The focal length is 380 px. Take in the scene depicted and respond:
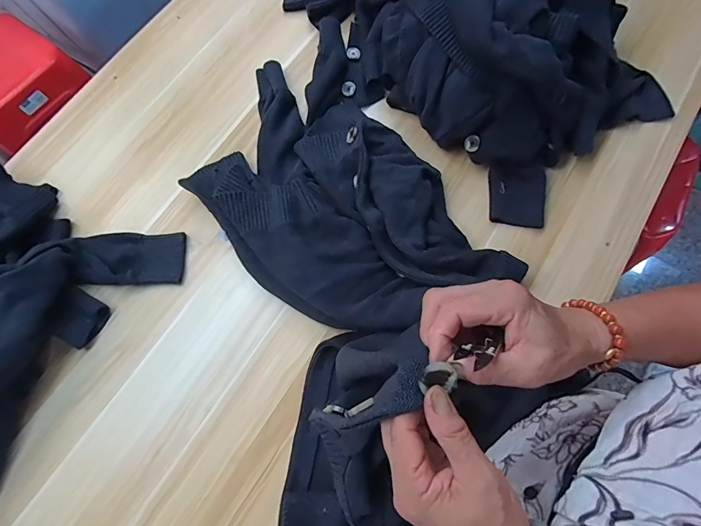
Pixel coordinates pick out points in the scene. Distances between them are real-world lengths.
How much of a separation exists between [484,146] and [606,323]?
411 mm

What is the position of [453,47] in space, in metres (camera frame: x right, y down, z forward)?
(0.156, -0.326, 0.577)

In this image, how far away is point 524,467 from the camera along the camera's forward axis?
36.8cm

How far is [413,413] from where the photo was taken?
0.255 metres

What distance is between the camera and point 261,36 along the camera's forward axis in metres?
0.787

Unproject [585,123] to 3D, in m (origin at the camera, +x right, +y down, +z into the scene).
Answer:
(0.392, -0.232, 0.637)

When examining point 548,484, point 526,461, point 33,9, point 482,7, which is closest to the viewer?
point 548,484

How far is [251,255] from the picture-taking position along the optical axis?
0.590 meters

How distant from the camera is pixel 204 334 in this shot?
58.2 cm

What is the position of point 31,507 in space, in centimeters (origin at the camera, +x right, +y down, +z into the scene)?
(-41.5, 31.8, 49.7)

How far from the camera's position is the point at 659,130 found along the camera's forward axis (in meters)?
0.674

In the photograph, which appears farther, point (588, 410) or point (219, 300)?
point (219, 300)

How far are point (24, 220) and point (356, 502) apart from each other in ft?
2.138

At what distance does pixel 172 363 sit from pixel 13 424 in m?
0.234

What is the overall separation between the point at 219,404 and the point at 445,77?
60.4 cm

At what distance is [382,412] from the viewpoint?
0.257m

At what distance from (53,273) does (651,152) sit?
100.1 centimetres

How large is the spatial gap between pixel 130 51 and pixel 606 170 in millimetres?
916

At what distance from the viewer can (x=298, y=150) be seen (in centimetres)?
65.8

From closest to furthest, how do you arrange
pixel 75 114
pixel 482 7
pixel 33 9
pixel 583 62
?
pixel 482 7 < pixel 583 62 < pixel 75 114 < pixel 33 9

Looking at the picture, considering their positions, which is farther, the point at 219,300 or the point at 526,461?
the point at 219,300

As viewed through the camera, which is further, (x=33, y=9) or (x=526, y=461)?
(x=33, y=9)

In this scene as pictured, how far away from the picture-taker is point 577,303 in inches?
12.25
